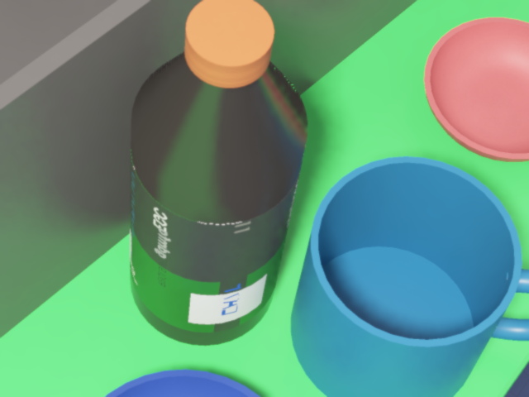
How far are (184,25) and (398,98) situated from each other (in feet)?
0.614

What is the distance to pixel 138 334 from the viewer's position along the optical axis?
635 mm

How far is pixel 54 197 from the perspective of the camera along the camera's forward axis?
0.569m

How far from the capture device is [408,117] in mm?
704

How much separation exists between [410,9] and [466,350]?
0.229m

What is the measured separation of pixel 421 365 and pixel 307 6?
17.0 centimetres

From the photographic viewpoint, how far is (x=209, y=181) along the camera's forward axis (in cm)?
51.3

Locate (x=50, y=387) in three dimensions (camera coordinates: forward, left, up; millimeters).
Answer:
(619, 93, -82)

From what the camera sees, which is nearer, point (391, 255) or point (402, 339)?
point (402, 339)

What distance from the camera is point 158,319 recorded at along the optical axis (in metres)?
0.626

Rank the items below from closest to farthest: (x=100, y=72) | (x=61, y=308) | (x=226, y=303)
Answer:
(x=100, y=72) < (x=226, y=303) < (x=61, y=308)

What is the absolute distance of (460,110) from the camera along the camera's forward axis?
0.704m

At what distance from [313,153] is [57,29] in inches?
5.63

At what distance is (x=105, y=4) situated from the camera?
2.355 feet

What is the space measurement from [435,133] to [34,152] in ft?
0.795

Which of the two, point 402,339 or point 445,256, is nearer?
point 402,339

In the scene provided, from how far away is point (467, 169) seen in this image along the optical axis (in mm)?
692

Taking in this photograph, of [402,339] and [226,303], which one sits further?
[226,303]

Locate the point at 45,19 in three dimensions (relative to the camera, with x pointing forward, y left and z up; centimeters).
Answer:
(71.0, 11.0, 9.0)

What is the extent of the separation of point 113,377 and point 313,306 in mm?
101

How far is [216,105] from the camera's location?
0.496m

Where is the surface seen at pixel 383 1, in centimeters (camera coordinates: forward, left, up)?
(70.2, -5.9, 9.8)

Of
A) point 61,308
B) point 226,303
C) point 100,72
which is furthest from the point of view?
point 61,308
